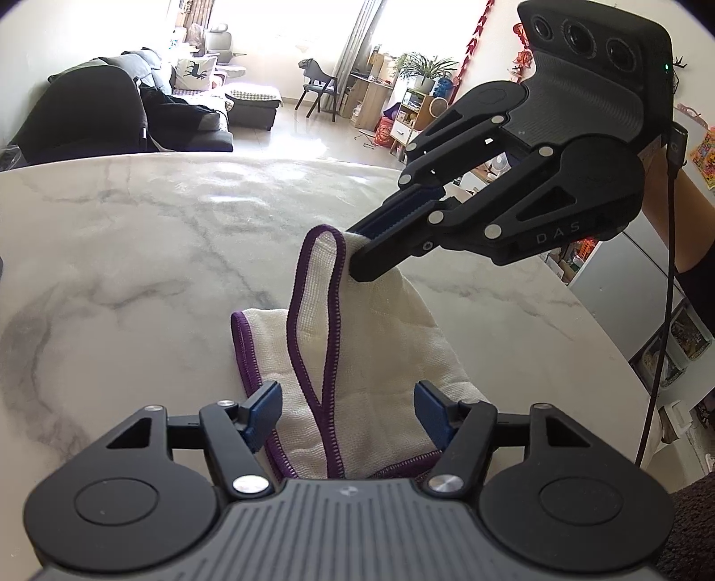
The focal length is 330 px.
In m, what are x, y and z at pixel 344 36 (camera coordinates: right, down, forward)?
(-0.060, -3.786, 3.511)

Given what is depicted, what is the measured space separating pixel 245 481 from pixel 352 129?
14.270 ft

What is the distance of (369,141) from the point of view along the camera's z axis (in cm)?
354.1

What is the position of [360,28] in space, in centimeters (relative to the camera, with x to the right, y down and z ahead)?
(15.8, -389.3, 342.9)

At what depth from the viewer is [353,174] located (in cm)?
47.7

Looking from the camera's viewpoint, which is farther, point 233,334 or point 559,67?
point 233,334

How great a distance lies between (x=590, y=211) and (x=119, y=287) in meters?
0.28

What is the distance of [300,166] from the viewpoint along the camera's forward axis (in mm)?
443

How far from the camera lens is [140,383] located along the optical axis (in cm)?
15.9

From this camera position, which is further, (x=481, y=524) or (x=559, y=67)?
(x=559, y=67)

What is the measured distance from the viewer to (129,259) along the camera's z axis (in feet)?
0.73

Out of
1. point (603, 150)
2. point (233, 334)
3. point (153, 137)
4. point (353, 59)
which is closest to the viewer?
point (603, 150)

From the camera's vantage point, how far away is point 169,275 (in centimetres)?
22.5

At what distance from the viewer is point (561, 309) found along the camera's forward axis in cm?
37.9

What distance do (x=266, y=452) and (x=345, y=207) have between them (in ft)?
1.00

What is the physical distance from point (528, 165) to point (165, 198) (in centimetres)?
32.9

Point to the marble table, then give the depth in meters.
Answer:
[134, 246], 0.235 meters

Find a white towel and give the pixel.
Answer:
(380,349)

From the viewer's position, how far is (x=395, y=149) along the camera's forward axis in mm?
3340
